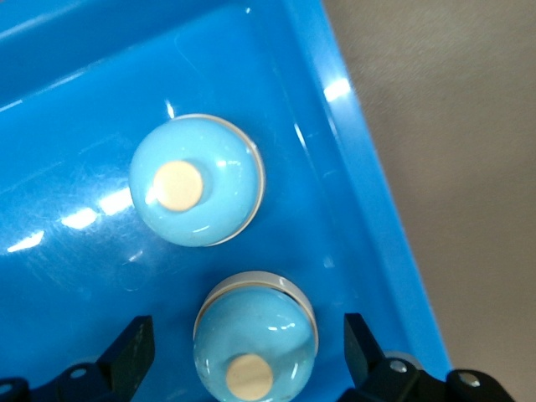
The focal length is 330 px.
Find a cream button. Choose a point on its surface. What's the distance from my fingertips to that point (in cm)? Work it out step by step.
Where the fingertips would meet: at (248, 320), depth ≈ 16.4 cm
Cream button: at (177, 182), depth ≈ 12.4 cm
Ahead = object depth − fingertip depth = 12.4 − 16.4 = -4.0 cm
Right of the fingertips ≈ -2.4 cm
Down from the fingertips ≈ -6.7 cm
Total distance = √(ahead² + right² + down²) = √((-4.0)² + (-2.4)² + (-6.7)²) = 8.2 cm
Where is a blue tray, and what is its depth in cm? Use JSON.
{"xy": [95, 71], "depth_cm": 16.3}
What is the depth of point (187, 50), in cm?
16.0
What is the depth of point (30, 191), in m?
0.170
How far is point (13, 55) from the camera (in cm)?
14.2
